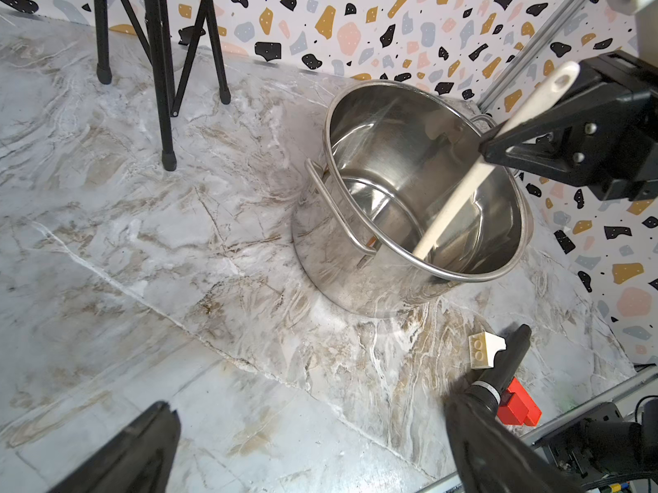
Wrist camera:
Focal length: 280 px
end effector to the steel pot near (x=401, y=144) axial (centimetres) ... 40
Vertical end effector aim correction toward the steel pot (wrist cam) ... up
the steel pot lateral position vs fingertips (centimetres; positive means left) ... -14
